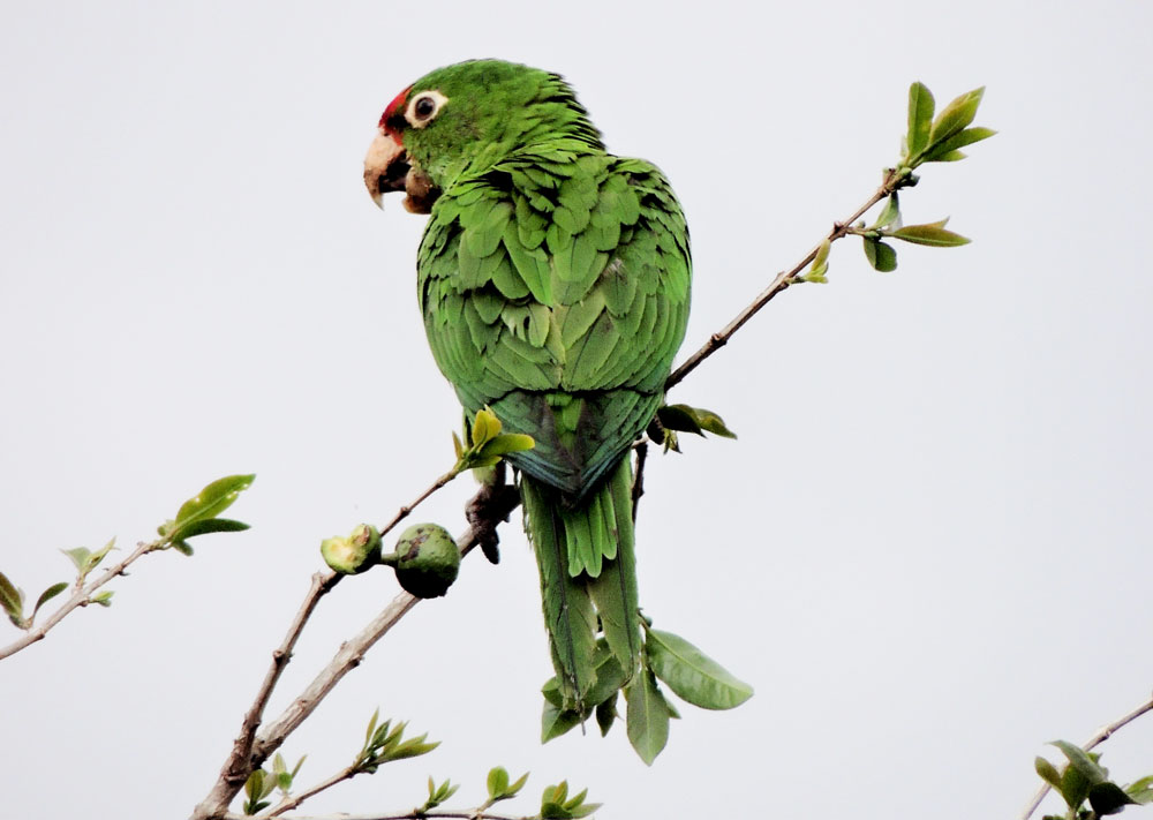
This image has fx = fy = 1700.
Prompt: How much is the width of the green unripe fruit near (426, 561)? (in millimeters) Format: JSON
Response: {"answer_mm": 31}

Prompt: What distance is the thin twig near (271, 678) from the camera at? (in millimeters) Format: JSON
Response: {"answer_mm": 665}

